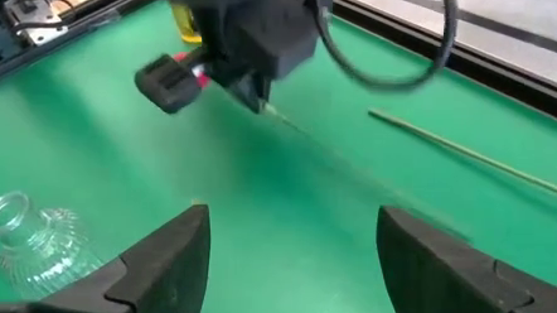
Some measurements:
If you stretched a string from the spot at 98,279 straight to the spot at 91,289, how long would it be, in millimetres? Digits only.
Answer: 3
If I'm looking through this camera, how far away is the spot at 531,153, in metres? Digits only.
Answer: 0.352
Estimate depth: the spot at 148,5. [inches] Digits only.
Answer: 25.7
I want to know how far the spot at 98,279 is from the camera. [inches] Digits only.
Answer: 2.6
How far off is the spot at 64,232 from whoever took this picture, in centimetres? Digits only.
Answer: 24.6
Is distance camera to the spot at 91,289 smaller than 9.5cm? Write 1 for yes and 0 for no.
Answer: 1
